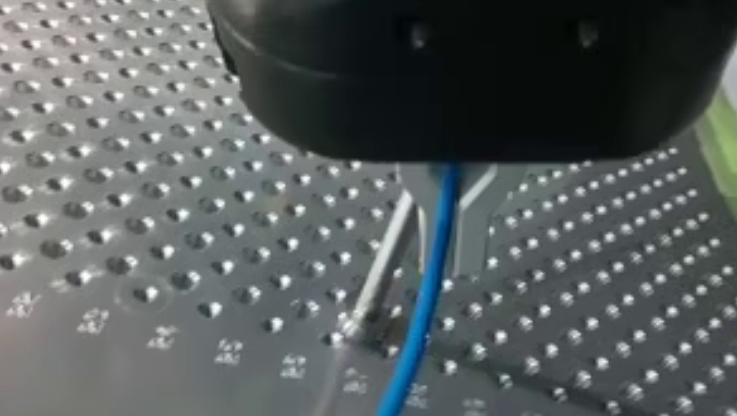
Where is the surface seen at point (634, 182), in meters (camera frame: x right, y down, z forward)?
(0.136, -0.013, 0.389)

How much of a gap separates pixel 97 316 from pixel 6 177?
0.222 ft

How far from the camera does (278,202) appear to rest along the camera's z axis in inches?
11.60

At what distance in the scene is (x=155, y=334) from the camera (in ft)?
0.758

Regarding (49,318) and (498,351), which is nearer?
(49,318)

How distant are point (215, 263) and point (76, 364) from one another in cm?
5.9

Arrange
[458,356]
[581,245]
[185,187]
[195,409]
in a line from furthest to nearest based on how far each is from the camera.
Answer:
[581,245] > [185,187] > [458,356] > [195,409]

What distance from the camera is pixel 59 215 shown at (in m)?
0.256

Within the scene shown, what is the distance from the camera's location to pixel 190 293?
0.247m

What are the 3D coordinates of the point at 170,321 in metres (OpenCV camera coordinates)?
(-0.060, 0.035, 0.236)

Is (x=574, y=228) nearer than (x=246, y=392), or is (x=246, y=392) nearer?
(x=246, y=392)

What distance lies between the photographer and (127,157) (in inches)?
11.37

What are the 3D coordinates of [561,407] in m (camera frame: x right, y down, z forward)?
(0.065, 0.067, 0.256)

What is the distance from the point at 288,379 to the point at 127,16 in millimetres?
214

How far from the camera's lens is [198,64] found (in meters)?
0.352

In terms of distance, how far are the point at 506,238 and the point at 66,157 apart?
6.81 inches

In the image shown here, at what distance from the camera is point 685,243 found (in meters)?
0.359

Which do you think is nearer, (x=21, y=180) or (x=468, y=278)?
(x=21, y=180)

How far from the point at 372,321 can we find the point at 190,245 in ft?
0.221

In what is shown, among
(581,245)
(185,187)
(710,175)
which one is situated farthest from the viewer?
(710,175)

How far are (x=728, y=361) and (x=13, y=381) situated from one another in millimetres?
258

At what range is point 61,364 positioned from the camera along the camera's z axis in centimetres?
21.4

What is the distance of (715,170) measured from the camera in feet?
1.403
